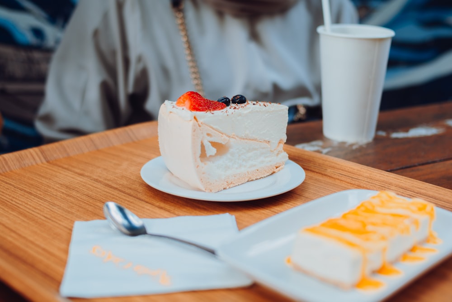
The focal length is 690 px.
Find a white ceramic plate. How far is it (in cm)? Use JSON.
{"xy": [231, 194], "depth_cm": 67.9}
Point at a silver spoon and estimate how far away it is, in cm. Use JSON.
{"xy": [136, 224], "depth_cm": 60.8}
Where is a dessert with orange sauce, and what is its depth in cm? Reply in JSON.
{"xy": [365, 242], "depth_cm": 52.5}
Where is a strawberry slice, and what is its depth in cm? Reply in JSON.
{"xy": [198, 103], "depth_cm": 71.9}
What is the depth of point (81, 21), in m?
1.233
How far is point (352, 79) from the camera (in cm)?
89.7
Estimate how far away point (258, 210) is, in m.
0.669
